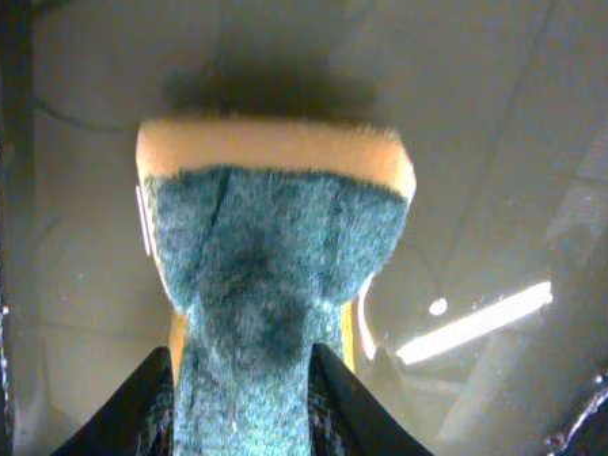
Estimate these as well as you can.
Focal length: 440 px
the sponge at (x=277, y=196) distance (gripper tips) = 4.0 cm
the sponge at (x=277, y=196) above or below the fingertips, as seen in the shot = above
